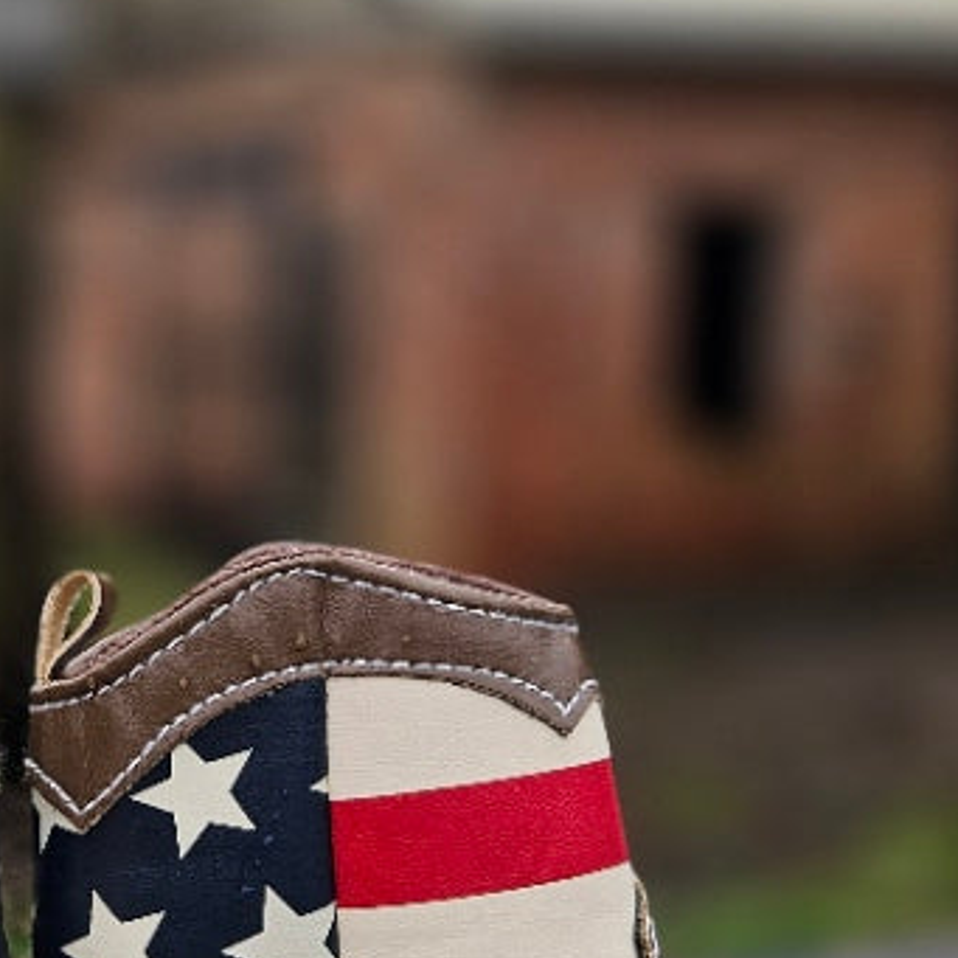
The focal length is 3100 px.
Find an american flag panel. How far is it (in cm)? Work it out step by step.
Location: (352, 917)
Endpoints: (37, 945), (633, 897)
Size in the image = √((633 − 37)² + (945 − 897)²) = 598 px
Actual size ≈ 7.0 cm
Distance = focal length × actual size / size in the image = 3100 × 7.0 / 598 = 36.3 cm
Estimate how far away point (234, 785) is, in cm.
36.1
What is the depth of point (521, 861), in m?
0.363
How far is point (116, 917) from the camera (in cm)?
36.8
